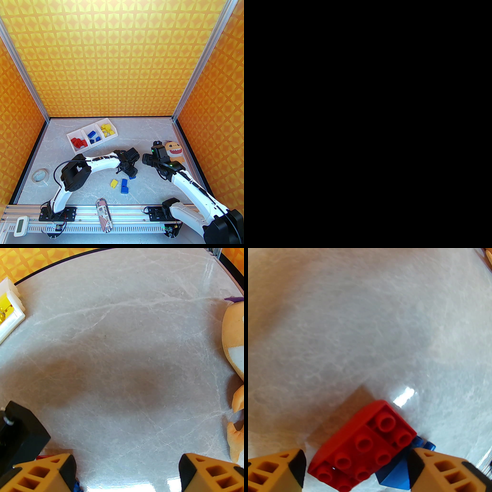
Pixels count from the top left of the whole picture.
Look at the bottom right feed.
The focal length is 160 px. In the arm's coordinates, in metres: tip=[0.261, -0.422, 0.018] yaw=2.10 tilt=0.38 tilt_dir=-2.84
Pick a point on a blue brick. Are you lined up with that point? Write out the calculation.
Blue brick: at (396, 474)
Going straight down, the gripper lands at: (344, 449)
Offset right in the image: about 0.035 m
Offset up in the image: about -0.023 m
Image right, in the arm's axes = (cos(yaw), sin(yaw)) = (cos(2.10), sin(2.10)) = (-0.505, 0.863)
Image up, in the arm's axes = (-sin(yaw), cos(yaw)) = (-0.863, -0.505)
Move = offset right * image right + offset up * image up = 0.035 * (-0.505, 0.863) + (-0.023) * (-0.863, -0.505) = (0.002, 0.042) m
Target = tip + move = (0.261, -0.422) + (0.002, 0.042) = (0.263, -0.380) m
Length of the move = sqrt(0.002^2 + 0.042^2) = 0.042 m
Lined up (within 0.02 m)? 0.042 >= 0.02, so no
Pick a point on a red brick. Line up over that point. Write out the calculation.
Red brick: at (365, 441)
Going straight down, the gripper lands at: (344, 449)
Offset right in the image: about 0.010 m
Offset up in the image: about 0.011 m
Image right, in the arm's axes = (cos(yaw), sin(yaw)) = (cos(2.10), sin(2.10)) = (-0.505, 0.863)
Image up, in the arm's axes = (-sin(yaw), cos(yaw)) = (-0.863, -0.505)
Move = offset right * image right + offset up * image up = 0.010 * (-0.505, 0.863) + 0.011 * (-0.863, -0.505) = (-0.015, 0.003) m
Target = tip + move = (0.261, -0.422) + (-0.015, 0.003) = (0.246, -0.419) m
Length of the move = sqrt((-0.015)^2 + 0.003^2) = 0.015 m
Lined up before moving (within 0.02 m)? 0.015 < 0.02, so yes
